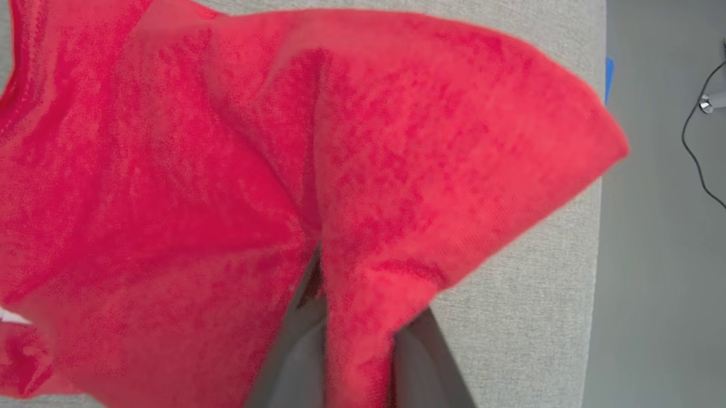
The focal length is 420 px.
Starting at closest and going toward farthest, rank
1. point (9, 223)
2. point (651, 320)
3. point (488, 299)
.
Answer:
point (9, 223)
point (488, 299)
point (651, 320)

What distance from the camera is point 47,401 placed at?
0.542 ft

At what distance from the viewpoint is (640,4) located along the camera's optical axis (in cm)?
96.3

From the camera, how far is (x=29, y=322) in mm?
159

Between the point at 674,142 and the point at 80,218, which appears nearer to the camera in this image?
the point at 80,218

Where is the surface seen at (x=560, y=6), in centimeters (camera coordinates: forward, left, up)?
(28.1, -13.1, 13.2)

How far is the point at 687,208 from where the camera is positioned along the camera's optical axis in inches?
36.64

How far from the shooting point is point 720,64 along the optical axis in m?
1.023

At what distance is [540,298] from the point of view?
0.240m

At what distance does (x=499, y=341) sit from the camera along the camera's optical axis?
0.755 feet

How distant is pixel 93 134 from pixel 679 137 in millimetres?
1143

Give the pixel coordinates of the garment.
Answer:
(183, 184)

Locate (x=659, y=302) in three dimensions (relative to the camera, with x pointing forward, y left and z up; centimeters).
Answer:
(87.9, -61.5, -20.6)

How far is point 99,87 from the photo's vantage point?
0.159 m

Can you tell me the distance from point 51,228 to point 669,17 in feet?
4.146

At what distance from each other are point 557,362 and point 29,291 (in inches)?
10.46

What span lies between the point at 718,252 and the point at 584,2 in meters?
0.948

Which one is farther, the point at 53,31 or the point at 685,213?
the point at 685,213
